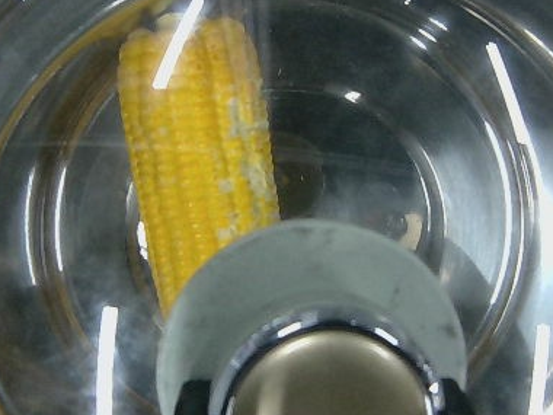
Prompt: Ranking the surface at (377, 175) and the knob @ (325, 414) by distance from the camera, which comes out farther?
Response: The more distant is the surface at (377, 175).

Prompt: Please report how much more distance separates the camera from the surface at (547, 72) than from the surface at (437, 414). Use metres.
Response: It's 0.068 m farther away.

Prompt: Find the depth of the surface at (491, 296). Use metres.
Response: About 0.266 m from the camera.

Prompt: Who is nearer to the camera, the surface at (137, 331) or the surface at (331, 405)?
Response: Going with the surface at (331, 405).

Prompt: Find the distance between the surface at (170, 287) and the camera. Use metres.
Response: The camera is 0.238 m from the surface at (170, 287).

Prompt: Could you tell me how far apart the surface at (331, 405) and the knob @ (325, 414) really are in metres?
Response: Just about 0.002 m.

